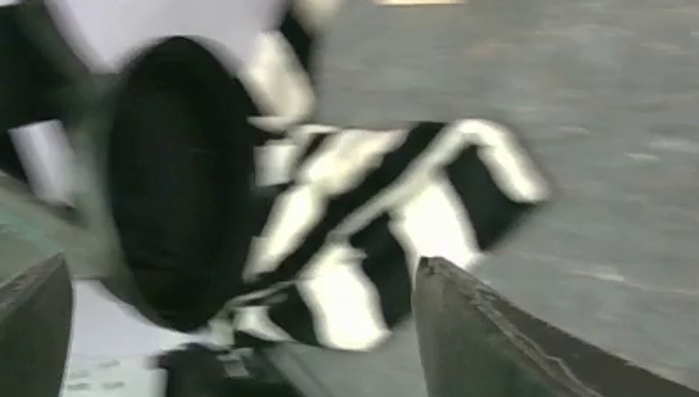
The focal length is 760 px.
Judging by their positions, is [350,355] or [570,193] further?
[350,355]

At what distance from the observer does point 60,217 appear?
0.200 m

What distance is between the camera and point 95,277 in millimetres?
201

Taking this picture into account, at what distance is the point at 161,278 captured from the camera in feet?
0.734

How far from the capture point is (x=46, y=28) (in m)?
0.286

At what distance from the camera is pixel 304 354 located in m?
0.731

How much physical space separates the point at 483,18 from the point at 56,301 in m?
0.586

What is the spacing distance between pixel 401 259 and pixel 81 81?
403 millimetres

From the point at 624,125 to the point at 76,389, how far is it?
0.454 metres

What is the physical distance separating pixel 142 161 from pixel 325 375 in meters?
0.506

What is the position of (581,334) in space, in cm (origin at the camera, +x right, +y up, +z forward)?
(14.5, -8.7, 50.7)

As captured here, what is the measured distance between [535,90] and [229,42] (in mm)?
434

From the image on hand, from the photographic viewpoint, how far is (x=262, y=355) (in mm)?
767

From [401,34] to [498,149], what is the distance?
217mm

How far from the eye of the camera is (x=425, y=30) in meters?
0.725

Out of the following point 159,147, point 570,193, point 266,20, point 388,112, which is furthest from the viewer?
point 266,20

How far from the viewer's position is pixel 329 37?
861 mm

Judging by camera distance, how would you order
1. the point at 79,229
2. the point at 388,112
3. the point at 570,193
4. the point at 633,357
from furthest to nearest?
the point at 388,112 → the point at 570,193 → the point at 633,357 → the point at 79,229

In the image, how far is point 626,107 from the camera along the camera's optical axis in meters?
0.528

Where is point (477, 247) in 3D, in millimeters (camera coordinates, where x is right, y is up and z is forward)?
(94, -37, 587)

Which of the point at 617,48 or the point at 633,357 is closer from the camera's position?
the point at 633,357

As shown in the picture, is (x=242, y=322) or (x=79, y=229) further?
(x=242, y=322)

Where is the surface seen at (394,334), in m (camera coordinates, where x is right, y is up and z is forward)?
(0.035, -0.113, 0.640)
